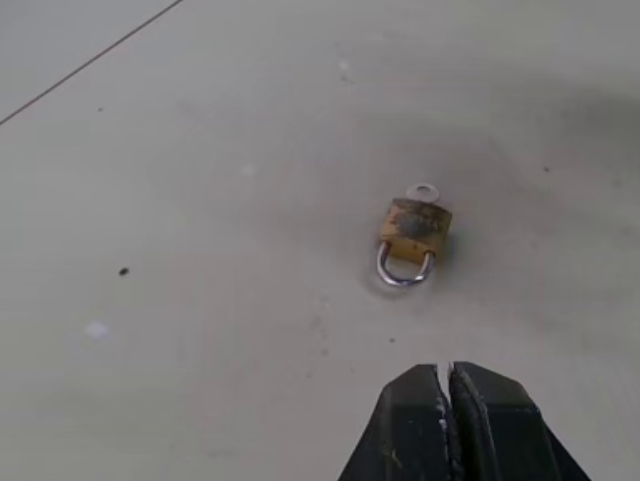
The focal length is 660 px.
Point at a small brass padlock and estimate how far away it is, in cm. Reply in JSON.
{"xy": [413, 232], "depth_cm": 23.2}
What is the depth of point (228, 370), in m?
0.200
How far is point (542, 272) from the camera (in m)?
0.240
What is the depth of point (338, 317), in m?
0.218
